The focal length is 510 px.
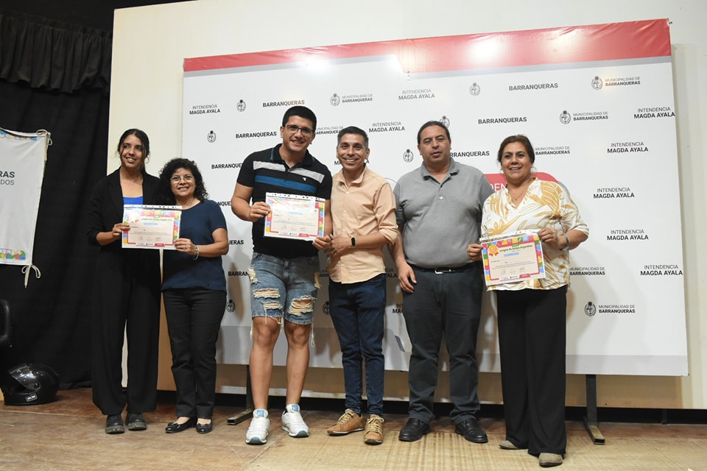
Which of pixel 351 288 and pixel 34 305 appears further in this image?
pixel 34 305

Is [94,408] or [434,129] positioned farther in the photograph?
[94,408]

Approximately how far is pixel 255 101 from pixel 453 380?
2.26 m

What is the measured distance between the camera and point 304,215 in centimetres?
268

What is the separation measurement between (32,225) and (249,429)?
2.68 m

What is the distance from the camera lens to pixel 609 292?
3.05m

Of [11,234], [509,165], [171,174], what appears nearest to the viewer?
[509,165]

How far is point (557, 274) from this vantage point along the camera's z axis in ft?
7.97

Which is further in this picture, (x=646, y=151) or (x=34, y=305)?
(x=34, y=305)

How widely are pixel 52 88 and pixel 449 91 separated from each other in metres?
3.22

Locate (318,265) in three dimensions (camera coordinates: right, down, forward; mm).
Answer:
(-200, 171, 2906)

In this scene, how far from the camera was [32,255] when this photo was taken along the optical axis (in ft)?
13.3

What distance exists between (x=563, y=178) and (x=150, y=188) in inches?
97.7

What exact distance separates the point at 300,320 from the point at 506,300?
109cm

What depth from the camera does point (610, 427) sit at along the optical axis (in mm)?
3066

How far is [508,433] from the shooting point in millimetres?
2592

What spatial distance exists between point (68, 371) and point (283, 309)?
244cm

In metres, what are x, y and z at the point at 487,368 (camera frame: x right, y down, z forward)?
(0.83, 0.82, 3.13)

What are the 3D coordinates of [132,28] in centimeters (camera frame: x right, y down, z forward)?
(-172, -162, 396)

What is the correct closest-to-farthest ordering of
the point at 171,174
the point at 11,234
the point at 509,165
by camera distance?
the point at 509,165
the point at 171,174
the point at 11,234

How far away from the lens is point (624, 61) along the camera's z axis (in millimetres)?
3123

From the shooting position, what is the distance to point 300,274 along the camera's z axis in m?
2.80

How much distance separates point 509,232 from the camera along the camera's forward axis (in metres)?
2.47
